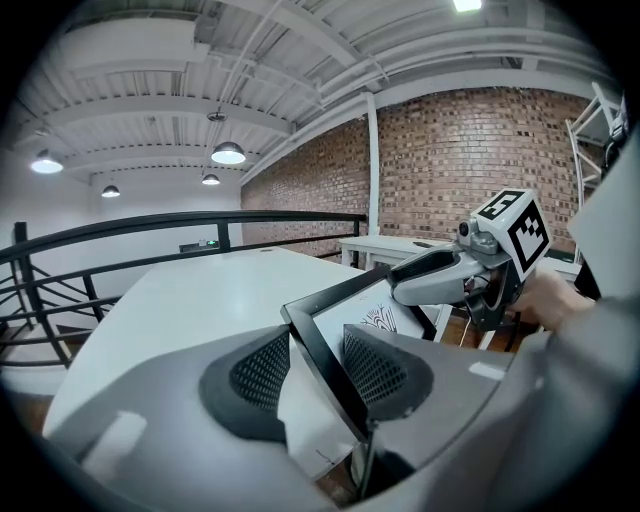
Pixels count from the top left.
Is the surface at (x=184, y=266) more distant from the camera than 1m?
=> nope
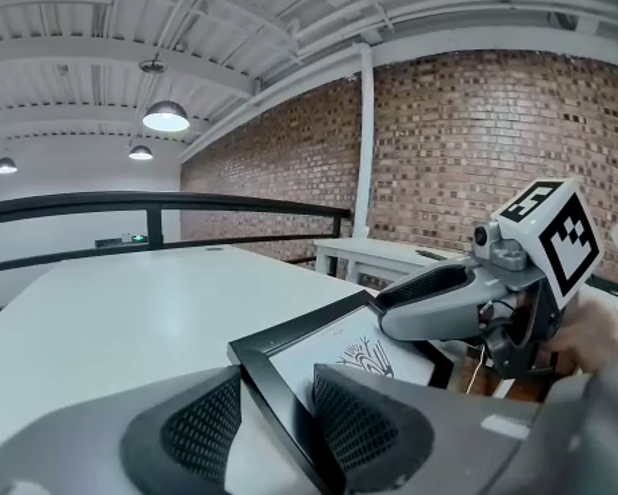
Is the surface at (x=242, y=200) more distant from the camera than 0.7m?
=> yep
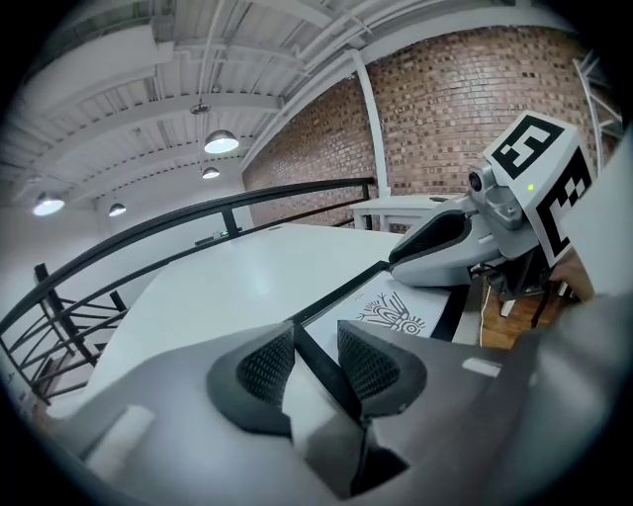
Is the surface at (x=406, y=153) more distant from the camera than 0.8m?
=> yep
